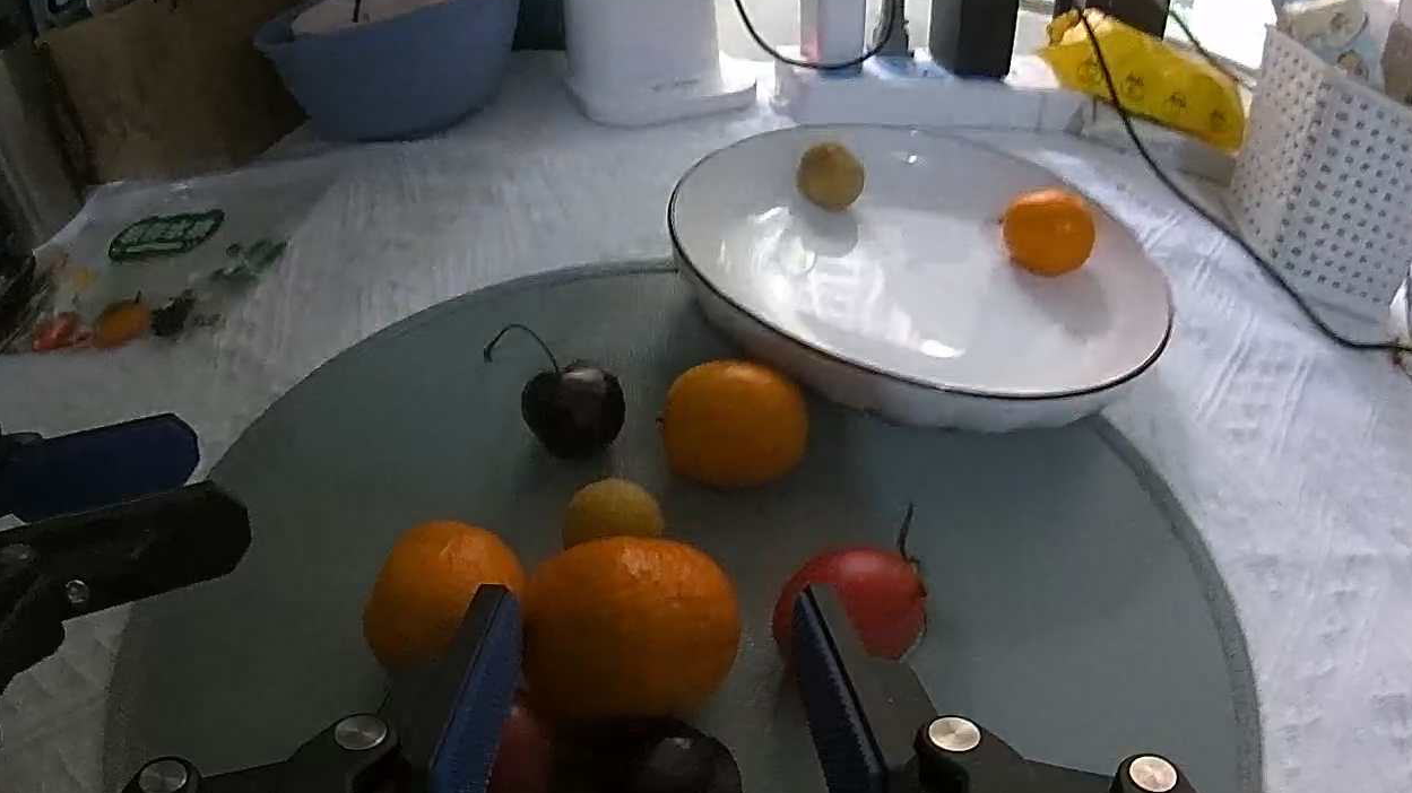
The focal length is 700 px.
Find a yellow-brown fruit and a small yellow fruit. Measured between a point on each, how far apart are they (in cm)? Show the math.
Yellow-brown fruit: pixel (830, 173), depth: about 25.4 cm
Small yellow fruit: pixel (609, 513), depth: about 15.4 cm
Gap in the image plane: about 14.1 cm
Depth gap = 25.4 - 15.4 = 10.0 cm
Distance = sqrt(gap in the image plane^2 + depth gap^2) = sqrt(14.1^2 + 10.0^2) = 17.3 cm
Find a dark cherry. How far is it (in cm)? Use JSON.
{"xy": [670, 785], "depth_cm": 11.0}
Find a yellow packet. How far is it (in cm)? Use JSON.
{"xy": [1145, 75], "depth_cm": 29.0}
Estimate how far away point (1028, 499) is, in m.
0.171
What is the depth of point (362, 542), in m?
0.178
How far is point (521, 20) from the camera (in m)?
0.436
